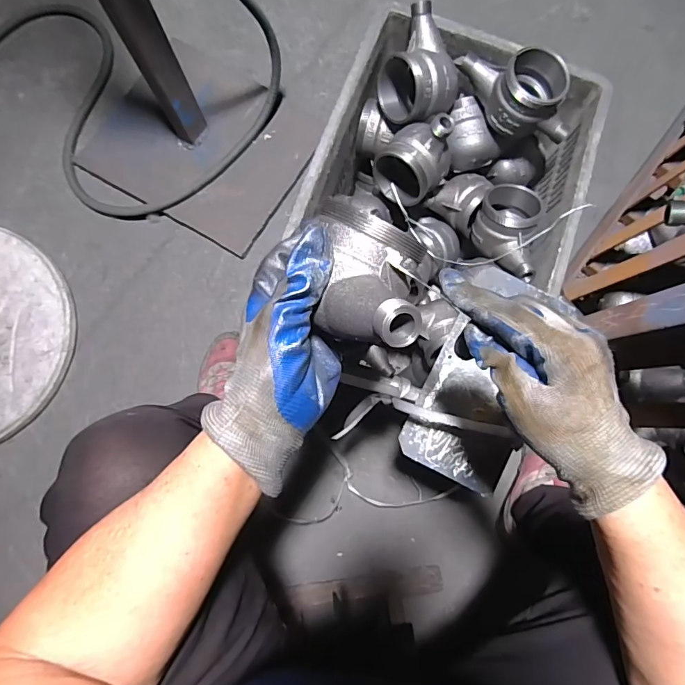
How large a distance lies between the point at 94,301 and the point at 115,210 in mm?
167

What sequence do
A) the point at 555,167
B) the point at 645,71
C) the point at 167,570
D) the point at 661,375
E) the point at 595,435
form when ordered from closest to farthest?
the point at 595,435 < the point at 167,570 < the point at 661,375 < the point at 555,167 < the point at 645,71

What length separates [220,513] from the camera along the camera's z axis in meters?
0.263

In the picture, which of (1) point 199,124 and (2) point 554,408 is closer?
(2) point 554,408

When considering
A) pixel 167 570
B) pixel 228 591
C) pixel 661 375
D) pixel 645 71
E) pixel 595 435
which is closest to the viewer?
pixel 595 435

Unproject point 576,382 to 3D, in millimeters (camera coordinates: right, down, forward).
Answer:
(128, 22, 229)

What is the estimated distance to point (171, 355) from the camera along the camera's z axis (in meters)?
0.775

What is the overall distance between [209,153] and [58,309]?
367 millimetres

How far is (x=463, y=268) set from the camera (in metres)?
0.595

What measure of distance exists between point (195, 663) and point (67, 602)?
11.2 cm

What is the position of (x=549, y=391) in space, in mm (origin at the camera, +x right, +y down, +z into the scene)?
(116, 28, 236)

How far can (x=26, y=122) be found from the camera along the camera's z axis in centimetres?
79.8

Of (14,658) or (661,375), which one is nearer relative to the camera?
(14,658)

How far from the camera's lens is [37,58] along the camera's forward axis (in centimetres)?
81.3

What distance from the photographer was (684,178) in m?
0.656

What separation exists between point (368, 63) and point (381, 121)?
0.242ft

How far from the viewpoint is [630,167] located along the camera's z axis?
77.3 centimetres

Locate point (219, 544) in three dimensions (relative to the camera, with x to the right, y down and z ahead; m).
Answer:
(-0.074, 0.123, 0.269)

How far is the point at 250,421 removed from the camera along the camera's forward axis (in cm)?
26.1

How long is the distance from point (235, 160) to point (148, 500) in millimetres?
660

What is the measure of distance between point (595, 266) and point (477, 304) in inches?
19.59

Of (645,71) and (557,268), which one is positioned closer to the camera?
(557,268)

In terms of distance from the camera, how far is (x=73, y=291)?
760 millimetres
